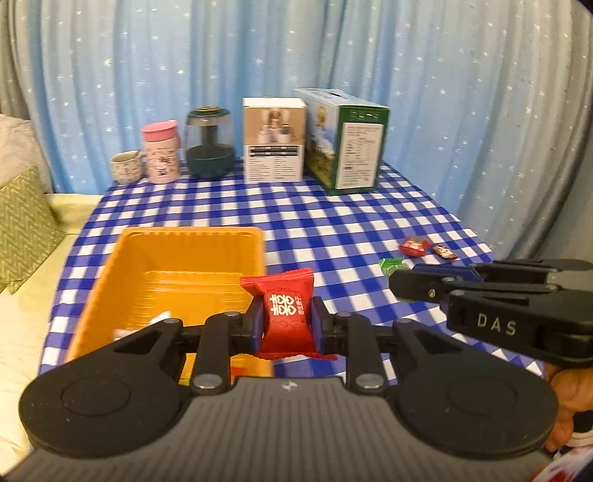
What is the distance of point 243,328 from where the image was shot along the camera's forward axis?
0.325 ft

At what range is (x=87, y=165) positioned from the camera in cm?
94.8

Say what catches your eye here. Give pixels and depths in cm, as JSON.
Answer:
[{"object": "pink tin", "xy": [161, 152], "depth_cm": 58.5}, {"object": "cup", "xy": [125, 167], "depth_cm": 57.8}, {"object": "orange tray", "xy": [185, 256], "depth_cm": 38.5}, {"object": "dark jar", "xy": [211, 143], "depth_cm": 61.9}, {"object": "red candy", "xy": [287, 314], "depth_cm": 13.7}]

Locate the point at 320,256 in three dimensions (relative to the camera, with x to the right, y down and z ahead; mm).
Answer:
(51, 35, 447)

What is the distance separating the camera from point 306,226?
506mm

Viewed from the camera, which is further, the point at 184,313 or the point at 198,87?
the point at 198,87

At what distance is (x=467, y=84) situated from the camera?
0.716 m

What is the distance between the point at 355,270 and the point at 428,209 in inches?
11.60

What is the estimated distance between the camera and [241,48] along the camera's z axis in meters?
0.719

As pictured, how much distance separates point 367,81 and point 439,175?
478 mm

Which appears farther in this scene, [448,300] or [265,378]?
[448,300]

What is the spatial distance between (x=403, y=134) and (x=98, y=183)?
4.163 feet

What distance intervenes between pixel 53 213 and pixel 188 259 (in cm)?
102.0

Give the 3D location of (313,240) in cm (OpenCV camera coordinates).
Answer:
(4.2, 1.0, 47.6)

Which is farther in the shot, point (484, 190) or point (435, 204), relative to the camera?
point (484, 190)

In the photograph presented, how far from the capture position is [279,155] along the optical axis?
1.992 feet

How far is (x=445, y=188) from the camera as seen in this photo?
993mm

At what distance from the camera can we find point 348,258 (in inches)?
17.61
